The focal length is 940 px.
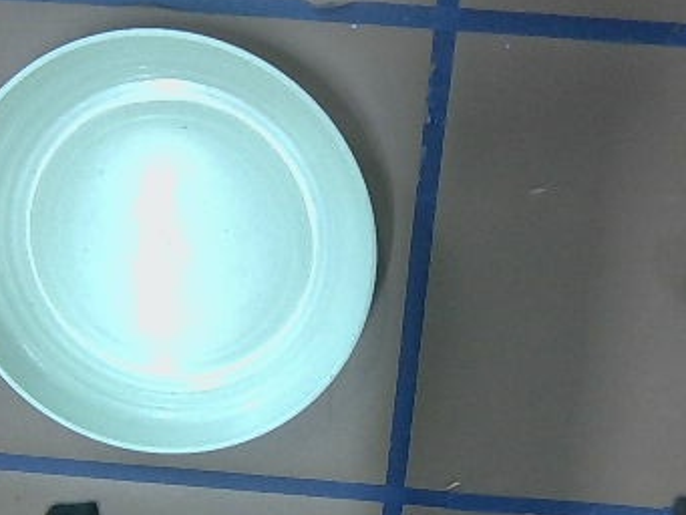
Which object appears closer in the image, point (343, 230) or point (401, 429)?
point (343, 230)

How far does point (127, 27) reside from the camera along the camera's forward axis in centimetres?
42.2

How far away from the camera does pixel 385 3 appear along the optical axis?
0.417 m

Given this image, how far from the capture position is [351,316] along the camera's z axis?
1.417ft

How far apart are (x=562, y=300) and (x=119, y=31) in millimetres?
236

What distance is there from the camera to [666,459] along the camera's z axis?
471 millimetres

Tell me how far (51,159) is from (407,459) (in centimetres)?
22.6

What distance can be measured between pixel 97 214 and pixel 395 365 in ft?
0.524

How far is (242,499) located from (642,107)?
0.896ft

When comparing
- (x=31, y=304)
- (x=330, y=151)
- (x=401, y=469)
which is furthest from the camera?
(x=401, y=469)

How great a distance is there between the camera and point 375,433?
1.544 feet

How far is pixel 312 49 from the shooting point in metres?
0.423

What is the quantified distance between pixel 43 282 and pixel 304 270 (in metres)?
0.125

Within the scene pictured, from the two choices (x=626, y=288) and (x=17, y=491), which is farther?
(x=17, y=491)

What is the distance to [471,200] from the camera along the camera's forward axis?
43.9 centimetres

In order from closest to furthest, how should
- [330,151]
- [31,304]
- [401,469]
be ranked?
[330,151] < [31,304] < [401,469]

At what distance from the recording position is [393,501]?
480mm

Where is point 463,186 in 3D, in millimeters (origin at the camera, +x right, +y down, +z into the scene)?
(55, -33, 437)

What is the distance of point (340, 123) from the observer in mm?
431

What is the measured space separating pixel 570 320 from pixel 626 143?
0.285 feet

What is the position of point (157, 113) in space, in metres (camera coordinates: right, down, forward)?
(-0.083, -0.065, 0.423)

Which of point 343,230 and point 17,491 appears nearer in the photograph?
point 343,230

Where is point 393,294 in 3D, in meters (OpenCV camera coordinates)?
(0.024, 0.018, 0.452)
